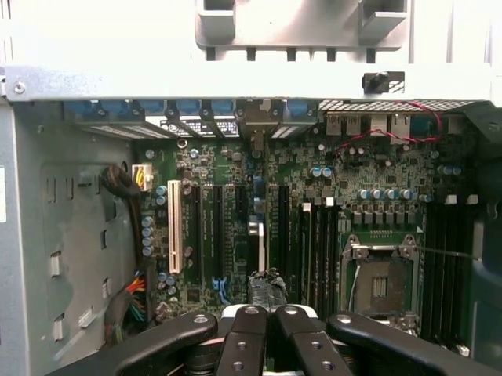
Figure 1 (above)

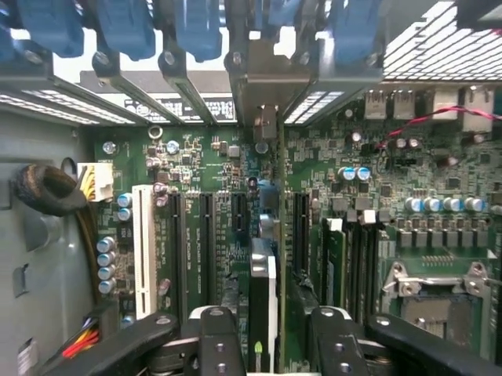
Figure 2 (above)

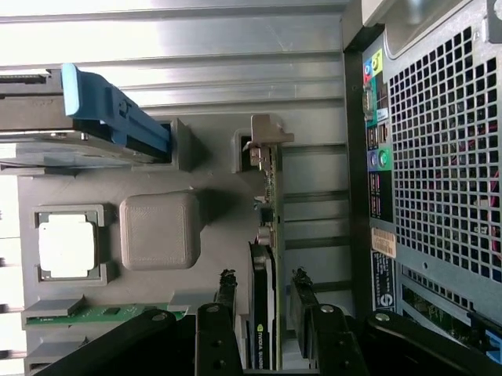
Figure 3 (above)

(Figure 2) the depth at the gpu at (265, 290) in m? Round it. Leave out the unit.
0.14

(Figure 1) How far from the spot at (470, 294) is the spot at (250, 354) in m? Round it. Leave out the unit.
0.32

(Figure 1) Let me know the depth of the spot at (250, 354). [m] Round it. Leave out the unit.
0.08

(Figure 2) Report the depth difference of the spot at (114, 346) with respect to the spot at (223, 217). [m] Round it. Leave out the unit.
-0.12

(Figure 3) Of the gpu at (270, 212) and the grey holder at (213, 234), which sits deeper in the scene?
grey holder

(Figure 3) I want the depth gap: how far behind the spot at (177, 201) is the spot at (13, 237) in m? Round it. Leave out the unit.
0.14

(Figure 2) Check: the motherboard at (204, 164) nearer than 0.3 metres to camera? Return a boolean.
true

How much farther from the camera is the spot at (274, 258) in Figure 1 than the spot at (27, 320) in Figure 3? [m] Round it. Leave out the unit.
0.06

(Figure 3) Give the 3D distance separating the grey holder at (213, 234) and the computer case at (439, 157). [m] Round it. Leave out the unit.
0.17

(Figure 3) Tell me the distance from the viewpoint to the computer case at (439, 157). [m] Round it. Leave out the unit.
0.16

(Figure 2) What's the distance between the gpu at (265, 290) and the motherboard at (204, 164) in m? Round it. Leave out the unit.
0.10

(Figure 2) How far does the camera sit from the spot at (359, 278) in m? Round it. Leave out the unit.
0.21

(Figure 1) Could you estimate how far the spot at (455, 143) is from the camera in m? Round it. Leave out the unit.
0.29

